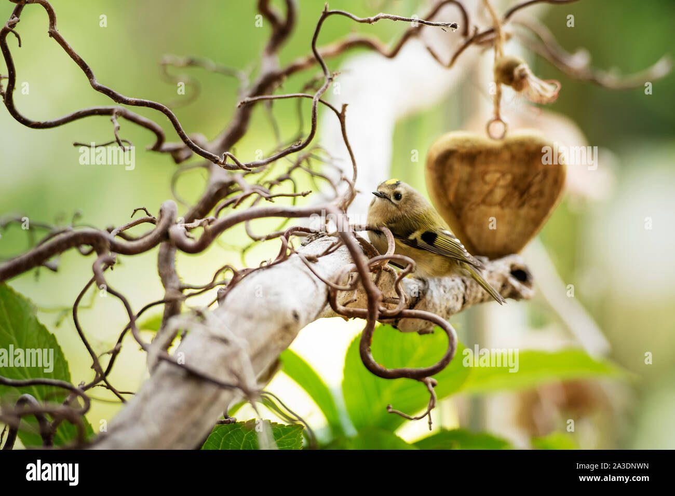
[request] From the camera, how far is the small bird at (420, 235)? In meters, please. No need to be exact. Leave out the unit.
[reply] 0.32
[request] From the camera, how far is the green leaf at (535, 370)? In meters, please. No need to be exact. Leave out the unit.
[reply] 0.41
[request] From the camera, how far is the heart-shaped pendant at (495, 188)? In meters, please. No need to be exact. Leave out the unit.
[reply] 0.33
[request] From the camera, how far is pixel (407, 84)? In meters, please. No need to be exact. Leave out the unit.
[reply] 0.54
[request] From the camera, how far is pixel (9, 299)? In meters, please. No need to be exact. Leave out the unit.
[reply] 0.27
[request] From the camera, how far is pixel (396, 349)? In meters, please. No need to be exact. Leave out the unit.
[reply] 0.35
